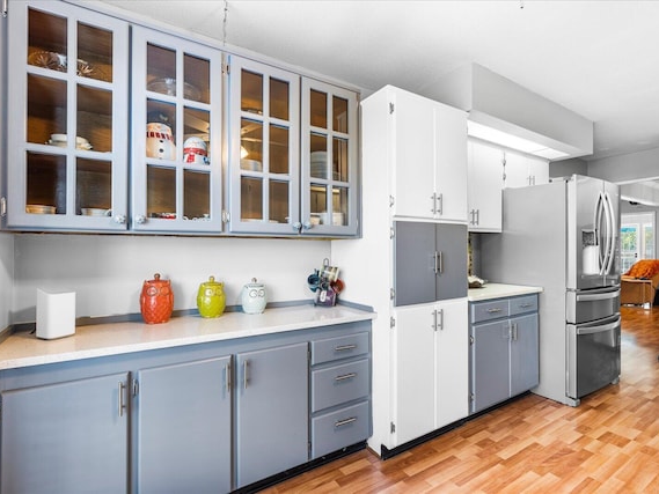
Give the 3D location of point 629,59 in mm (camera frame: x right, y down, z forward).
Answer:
(2157, -1348, 2478)

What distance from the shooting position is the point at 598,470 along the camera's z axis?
2.02 m

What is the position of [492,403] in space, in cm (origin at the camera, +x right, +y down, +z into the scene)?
(125, 119, 266)

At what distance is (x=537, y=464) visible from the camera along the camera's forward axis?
208cm

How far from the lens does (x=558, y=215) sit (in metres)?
2.88

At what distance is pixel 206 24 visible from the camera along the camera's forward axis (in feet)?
7.08

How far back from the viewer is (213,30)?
7.29ft

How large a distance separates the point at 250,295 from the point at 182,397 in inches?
27.4

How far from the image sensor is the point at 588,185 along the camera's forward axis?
2.88 metres

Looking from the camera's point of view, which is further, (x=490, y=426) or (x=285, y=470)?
(x=490, y=426)

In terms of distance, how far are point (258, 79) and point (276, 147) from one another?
390 mm

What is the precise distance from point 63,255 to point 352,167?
66.7 inches

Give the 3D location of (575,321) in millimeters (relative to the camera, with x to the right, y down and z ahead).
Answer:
(1992, 600, 2810)

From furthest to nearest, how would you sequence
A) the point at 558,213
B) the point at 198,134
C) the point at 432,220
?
the point at 558,213 > the point at 432,220 > the point at 198,134

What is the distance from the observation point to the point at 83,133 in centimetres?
164

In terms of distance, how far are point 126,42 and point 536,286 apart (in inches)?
132

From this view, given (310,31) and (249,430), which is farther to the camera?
(310,31)

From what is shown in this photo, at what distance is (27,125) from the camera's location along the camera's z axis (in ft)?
4.92

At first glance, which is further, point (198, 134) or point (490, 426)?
point (490, 426)

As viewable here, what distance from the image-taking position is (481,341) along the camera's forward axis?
2594 millimetres

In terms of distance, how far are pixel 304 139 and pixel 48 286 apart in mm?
1557

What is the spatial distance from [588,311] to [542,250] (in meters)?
0.62

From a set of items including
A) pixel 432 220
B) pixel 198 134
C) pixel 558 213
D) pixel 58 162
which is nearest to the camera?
pixel 58 162
